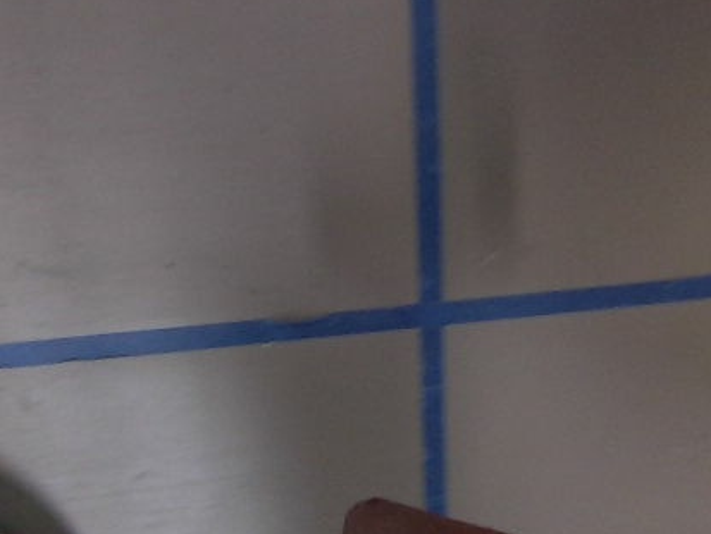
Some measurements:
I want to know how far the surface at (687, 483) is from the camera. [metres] Estimated at 0.349 metres.
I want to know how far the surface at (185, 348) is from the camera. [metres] Estimated at 0.312 metres.
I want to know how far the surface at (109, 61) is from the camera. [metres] Estimated at 0.290 metres.
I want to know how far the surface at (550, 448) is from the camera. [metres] Estimated at 0.338 metres.
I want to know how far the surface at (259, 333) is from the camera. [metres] Estimated at 0.314 metres.
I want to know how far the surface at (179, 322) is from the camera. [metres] Estimated at 0.310 metres.
